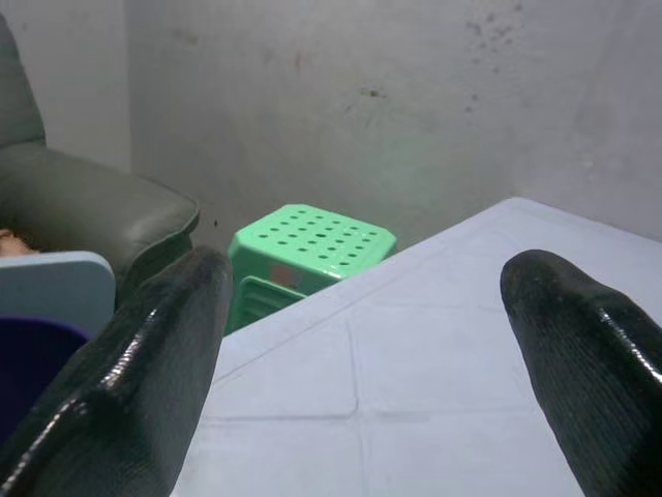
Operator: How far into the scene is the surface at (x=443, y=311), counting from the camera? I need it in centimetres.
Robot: The surface at (x=443, y=311) sits about 33.7 centimetres away.
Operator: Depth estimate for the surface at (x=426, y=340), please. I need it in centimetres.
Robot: Its depth is about 29.6 centimetres.
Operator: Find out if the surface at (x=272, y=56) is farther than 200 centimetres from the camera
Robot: no
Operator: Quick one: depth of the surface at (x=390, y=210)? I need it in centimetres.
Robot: Estimated at 91.1 centimetres.
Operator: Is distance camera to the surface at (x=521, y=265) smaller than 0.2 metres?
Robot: yes
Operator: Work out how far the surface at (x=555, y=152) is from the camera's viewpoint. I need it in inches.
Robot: Maybe 30.7 inches.
